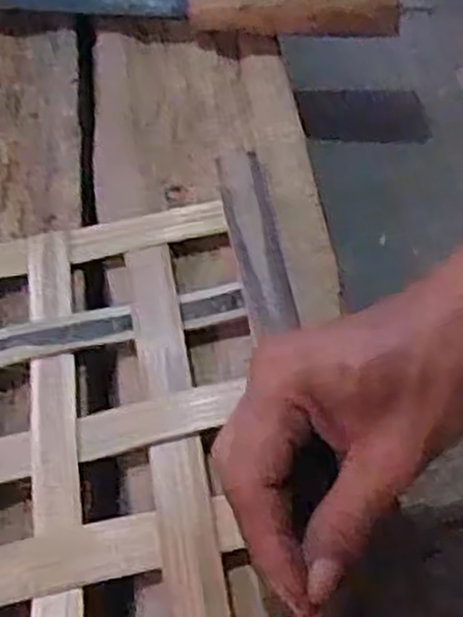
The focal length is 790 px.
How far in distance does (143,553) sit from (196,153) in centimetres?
22.9

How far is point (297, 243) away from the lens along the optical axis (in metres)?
0.41

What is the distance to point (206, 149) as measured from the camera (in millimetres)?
460

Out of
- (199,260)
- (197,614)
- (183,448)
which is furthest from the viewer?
(199,260)

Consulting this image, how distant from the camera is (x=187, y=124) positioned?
472 millimetres

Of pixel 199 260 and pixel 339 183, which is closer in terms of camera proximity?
pixel 199 260

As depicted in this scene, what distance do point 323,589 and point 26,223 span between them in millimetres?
262

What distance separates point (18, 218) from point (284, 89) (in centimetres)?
17.2

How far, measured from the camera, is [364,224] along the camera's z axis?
1.543 ft

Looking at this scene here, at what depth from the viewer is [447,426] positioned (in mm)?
276

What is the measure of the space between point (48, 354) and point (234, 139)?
0.17 metres

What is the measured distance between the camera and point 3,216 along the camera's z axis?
44.6cm

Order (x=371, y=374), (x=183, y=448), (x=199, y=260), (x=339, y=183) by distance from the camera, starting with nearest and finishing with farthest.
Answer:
(x=371, y=374), (x=183, y=448), (x=199, y=260), (x=339, y=183)

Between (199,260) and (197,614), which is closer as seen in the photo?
(197,614)

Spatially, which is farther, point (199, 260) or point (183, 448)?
point (199, 260)

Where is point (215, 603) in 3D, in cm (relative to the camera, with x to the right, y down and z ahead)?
(-0.6, 11.4, 31.6)

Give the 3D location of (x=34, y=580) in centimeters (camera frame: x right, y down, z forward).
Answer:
(-7.7, 10.7, 32.6)

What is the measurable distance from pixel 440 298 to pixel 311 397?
0.06m

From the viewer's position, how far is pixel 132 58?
50.0cm

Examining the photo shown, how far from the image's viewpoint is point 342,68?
547mm

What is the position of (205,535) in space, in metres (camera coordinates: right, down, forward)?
(-0.010, 0.092, 0.329)

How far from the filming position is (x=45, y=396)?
0.37 m

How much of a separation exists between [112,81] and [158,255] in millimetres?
147
